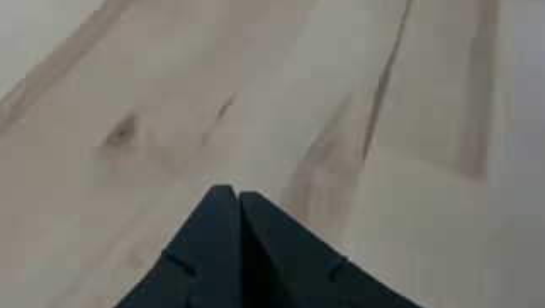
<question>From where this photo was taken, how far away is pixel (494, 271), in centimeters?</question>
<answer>Roughly 19.1 cm from the viewpoint.</answer>
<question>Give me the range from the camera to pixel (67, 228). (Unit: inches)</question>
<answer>That's 6.5 in.</answer>
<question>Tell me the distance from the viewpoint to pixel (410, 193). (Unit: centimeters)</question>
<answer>Close to 20.6 cm.</answer>
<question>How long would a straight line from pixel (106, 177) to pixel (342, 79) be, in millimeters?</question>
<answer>roughly 112 mm</answer>
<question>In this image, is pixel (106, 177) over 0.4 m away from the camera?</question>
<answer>no</answer>
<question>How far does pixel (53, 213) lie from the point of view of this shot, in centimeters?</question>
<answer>Around 16.7 cm.</answer>
